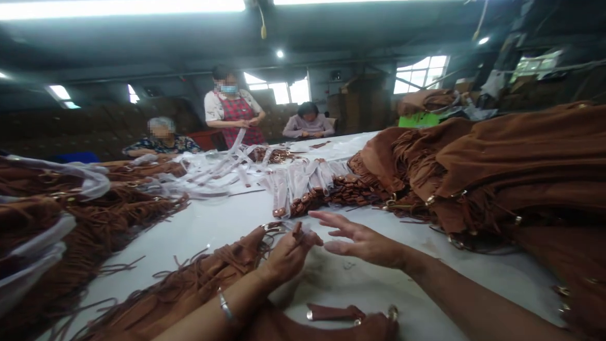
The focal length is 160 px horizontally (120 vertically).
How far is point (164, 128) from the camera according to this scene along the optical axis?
1638 mm

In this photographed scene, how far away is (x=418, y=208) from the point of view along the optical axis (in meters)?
0.410

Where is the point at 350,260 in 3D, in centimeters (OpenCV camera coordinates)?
(9.3, 23.7, 31.9)

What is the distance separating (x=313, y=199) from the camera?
18.74 inches

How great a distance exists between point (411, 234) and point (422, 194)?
0.126 m

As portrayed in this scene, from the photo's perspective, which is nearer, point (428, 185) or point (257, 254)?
point (257, 254)

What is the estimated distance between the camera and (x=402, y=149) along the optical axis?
0.507m

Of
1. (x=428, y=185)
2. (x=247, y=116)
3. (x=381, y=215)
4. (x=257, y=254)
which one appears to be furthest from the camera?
(x=247, y=116)

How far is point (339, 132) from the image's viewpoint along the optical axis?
5.777 metres

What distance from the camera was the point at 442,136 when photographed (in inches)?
19.46

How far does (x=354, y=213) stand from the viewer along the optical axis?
469mm

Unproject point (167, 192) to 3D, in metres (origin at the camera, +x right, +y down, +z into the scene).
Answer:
(-0.587, 0.125, 0.698)

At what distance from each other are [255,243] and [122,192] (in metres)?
0.486

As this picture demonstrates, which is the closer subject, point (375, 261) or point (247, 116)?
point (375, 261)

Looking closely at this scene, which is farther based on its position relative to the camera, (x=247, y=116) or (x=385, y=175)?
(x=247, y=116)

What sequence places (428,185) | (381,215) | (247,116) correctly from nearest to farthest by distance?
(428,185) < (381,215) < (247,116)

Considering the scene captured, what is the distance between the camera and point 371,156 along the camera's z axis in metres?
0.531

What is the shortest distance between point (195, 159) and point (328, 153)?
87.8cm

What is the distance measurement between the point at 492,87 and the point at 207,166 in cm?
236.7

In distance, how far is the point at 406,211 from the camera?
434 mm

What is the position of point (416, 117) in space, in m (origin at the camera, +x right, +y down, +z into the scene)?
(1.040, -0.649, 1.531)

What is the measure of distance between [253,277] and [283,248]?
2.48 inches

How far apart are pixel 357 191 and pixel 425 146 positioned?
263mm
